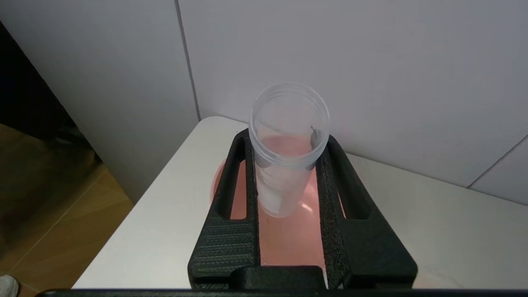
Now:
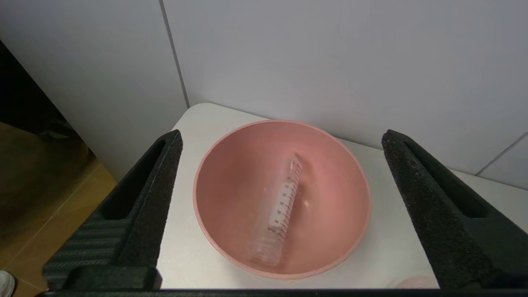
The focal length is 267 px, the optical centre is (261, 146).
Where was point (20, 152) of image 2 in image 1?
[26, 158]
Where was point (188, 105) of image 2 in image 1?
[199, 118]
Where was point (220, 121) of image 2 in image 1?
[230, 134]
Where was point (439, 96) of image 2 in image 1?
[433, 114]
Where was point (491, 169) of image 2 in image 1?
[482, 181]
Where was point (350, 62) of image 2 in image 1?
[352, 82]
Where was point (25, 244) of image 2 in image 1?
[29, 249]
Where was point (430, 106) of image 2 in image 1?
[425, 123]
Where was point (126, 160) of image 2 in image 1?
[134, 168]
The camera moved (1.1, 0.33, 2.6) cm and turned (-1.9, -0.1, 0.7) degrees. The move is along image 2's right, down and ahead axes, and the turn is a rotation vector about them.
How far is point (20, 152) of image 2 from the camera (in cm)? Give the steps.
Match in image 1: (26, 158)
Lens distortion: small
With the camera's turn undone = (26, 158) rotated by (1.9, 0.1, -0.7) degrees = (27, 152)
Disparity in x = 27 − 20 = 7 px, too small to triangulate
Depth by eye ≈ 129.0 cm
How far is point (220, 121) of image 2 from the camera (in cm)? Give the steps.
Match in image 1: (230, 134)
Lens distortion: small
With the camera's turn undone = (230, 134) rotated by (1.9, 0.1, -0.7) degrees = (230, 125)
Disparity in x = 230 − 220 = 10 px
Pixels from centre = 230 − 261 = -31 px
Depth = (focal length × move right − pixels from centre × move ahead) / disparity = (267 × 1.1 − (-31) × 2.6) / 10 = (293.7 − (-80.6)) / 10 = 374.3 / 10 = 37.4 cm
